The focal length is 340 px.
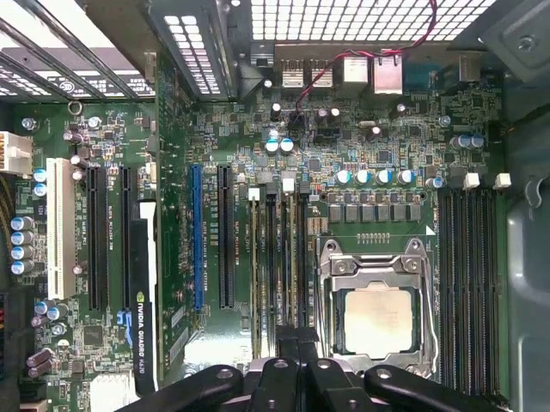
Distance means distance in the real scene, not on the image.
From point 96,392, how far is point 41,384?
39 mm

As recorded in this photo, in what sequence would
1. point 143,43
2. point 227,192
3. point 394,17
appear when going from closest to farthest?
point 143,43 < point 394,17 < point 227,192

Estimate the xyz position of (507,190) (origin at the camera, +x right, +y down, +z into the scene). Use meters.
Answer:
(0.155, -0.014, 0.223)

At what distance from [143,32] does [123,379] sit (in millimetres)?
196

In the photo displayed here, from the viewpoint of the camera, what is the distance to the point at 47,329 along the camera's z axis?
216mm

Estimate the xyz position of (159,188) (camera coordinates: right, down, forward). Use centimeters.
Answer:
(-5.0, -1.0, 14.8)

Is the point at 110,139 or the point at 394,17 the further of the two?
the point at 110,139

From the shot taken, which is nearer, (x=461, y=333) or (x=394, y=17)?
(x=394, y=17)

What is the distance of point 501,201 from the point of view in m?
0.23

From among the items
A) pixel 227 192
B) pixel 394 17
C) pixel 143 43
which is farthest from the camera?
pixel 227 192

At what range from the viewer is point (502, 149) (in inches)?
8.93

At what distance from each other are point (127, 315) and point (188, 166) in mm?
97

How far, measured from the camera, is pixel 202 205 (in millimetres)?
220

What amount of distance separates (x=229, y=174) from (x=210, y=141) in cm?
2.7

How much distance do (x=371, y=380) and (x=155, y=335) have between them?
9.5 cm

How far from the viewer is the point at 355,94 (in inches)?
8.42

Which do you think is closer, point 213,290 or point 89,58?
point 89,58

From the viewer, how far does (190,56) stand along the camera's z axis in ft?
0.52

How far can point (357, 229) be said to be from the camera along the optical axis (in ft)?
0.73

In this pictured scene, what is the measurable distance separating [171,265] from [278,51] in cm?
13.1

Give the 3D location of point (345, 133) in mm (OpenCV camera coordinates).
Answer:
(47, -51, 223)

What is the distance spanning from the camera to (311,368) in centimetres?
11.1

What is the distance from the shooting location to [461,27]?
0.17 meters
